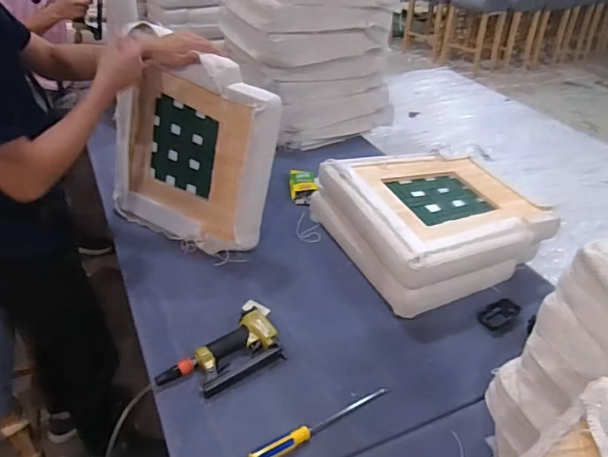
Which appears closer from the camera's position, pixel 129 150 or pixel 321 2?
pixel 129 150

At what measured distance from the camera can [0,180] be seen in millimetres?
905

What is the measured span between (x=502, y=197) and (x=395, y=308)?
0.468m

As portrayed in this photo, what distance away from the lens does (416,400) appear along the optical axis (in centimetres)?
100.9

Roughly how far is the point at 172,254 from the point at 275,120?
0.466m

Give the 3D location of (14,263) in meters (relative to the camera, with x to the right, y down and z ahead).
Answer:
(-0.695, 0.084, 1.165)

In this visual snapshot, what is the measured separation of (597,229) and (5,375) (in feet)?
6.518

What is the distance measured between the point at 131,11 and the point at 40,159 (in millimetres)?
1216

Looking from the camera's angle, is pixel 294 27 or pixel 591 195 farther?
pixel 591 195

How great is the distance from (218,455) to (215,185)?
2.134ft

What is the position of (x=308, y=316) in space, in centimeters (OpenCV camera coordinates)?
(1.1, 21.1, 116.8)

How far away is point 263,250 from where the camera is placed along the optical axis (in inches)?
53.57

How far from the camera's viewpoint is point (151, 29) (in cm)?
128.3

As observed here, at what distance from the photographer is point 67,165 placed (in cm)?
101.8

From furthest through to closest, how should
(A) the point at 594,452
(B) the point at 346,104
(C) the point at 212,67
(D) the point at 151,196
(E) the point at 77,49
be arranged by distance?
(B) the point at 346,104 → (D) the point at 151,196 → (E) the point at 77,49 → (C) the point at 212,67 → (A) the point at 594,452

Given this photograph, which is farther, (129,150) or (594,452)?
(129,150)

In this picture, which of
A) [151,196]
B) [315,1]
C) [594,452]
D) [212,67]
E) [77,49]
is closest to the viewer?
[594,452]

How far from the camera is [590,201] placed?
6.640ft

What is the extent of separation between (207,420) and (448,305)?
0.632 m

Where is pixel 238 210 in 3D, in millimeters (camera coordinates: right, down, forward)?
(-163, -45, 1210)

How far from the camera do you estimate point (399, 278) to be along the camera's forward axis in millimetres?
1070

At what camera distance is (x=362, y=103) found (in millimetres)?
2003

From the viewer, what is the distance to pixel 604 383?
21.03 inches
